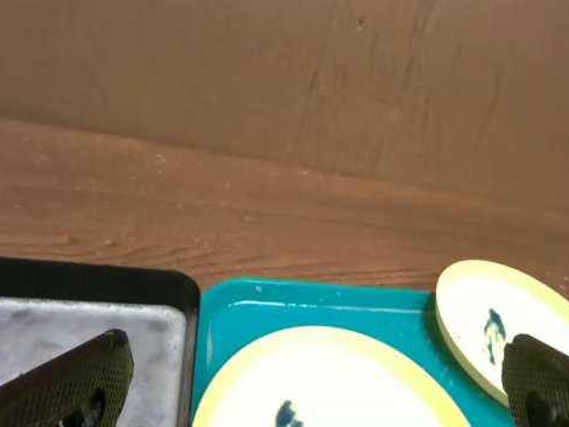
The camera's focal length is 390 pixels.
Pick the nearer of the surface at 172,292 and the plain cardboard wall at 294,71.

the surface at 172,292

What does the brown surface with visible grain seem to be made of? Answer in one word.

Wood

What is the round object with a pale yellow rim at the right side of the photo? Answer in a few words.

A plate with a yellow rim

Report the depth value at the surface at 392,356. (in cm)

30.2 cm

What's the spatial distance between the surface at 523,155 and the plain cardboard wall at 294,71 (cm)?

46.6 cm

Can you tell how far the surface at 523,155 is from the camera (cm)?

69.1 cm

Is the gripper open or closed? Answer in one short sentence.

The gripper is open.

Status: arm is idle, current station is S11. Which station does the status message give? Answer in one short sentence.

The current station is S11.

